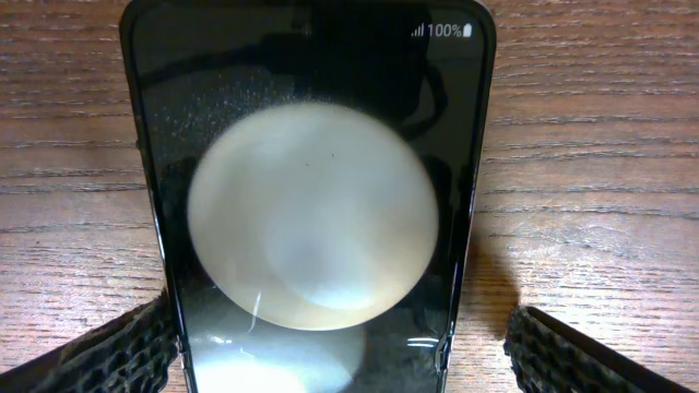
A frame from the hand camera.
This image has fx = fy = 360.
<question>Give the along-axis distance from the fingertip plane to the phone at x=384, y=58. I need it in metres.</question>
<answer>0.007 m</answer>
